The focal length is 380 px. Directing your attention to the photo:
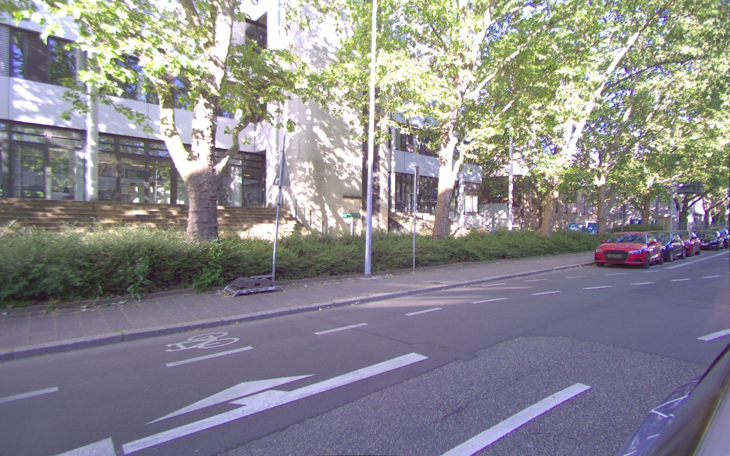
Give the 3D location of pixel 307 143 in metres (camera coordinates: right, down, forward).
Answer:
(-2.64, -3.90, 19.09)

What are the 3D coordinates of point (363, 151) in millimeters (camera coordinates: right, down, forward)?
(208, -3882, 21185)

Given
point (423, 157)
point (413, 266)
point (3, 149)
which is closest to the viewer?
point (413, 266)

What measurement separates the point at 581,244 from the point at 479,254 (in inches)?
407

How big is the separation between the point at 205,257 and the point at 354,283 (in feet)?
11.7

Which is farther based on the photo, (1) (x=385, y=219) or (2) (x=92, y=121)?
(1) (x=385, y=219)

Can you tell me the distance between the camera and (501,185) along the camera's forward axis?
143ft

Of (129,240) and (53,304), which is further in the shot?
(129,240)

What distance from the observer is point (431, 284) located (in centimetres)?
985

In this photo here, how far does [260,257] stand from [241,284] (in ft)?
4.52

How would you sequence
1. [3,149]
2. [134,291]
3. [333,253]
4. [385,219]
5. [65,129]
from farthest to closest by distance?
1. [385,219]
2. [65,129]
3. [3,149]
4. [333,253]
5. [134,291]

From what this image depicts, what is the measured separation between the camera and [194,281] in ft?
25.6

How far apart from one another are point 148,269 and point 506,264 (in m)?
11.8

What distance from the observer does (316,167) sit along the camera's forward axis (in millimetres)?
19215

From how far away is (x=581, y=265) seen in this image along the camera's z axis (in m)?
15.6

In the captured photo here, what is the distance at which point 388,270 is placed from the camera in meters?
11.3

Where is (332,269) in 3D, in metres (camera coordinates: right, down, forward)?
(-0.75, 1.19, 10.21)

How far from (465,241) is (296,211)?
796 centimetres

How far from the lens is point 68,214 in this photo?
12.6m

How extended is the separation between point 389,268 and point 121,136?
15.0 meters

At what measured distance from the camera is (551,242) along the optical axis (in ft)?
60.3

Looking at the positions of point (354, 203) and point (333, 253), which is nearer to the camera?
point (333, 253)

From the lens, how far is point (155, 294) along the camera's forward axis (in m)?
7.25
